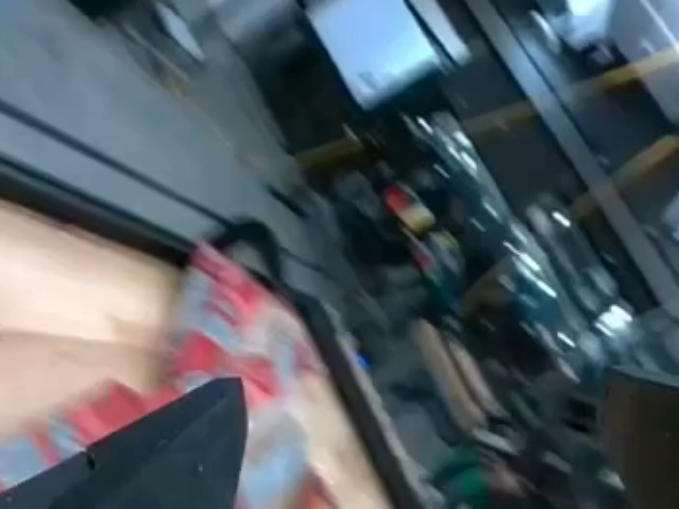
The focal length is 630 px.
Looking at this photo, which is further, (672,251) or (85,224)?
(672,251)

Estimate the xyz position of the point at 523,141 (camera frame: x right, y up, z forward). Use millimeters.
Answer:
(1210, 735, 4101)

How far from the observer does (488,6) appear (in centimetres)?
427.4

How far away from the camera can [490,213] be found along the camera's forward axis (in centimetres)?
393.6

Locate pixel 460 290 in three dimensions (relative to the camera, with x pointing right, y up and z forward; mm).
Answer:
(750, -225, 3851)

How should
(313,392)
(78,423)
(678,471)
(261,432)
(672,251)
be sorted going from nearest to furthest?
(678,471) < (78,423) < (261,432) < (313,392) < (672,251)

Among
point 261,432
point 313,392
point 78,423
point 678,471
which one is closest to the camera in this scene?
point 678,471

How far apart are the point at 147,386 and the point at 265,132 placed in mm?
3963

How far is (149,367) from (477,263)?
11.567 feet

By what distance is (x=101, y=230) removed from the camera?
55.3cm

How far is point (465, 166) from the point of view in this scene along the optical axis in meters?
4.03

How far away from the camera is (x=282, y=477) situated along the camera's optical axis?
0.48 meters

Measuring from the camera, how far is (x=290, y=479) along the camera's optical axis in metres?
0.49

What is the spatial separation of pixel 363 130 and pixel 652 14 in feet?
6.49

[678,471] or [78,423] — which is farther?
[78,423]

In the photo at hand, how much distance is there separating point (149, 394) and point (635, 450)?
424 mm

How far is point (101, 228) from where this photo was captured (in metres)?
0.55

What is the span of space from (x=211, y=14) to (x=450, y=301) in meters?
2.42

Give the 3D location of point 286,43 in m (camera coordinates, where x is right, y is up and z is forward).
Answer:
(-0.352, 1.412, 4.297)

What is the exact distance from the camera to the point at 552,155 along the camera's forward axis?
13.305ft

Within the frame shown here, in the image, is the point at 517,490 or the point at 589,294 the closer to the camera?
the point at 517,490

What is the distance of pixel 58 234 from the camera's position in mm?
495

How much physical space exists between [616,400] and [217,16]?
4478 mm
